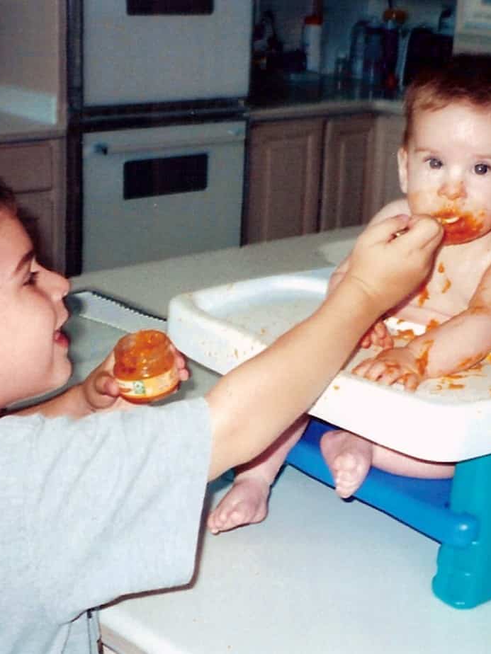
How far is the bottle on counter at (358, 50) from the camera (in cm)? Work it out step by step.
Edge pixels: (361, 19), (353, 79)
True span ≈ 25.8 cm
Span in pixels = √((361 - 353)² + (79 - 19)²) = 61 px
Focal length ≈ 1020 px
Depth = focal length · true span / span in pixels = 1020 · 25.8 / 61 = 431.4 cm
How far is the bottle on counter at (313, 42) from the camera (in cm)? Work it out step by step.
Edge pixels: (313, 13), (313, 72)
True span ≈ 25.9 cm
Span in pixels = 72 - 13 = 59 px
Depth = focal length · true span / span in pixels = 1020 · 25.9 / 59 = 447.8 cm
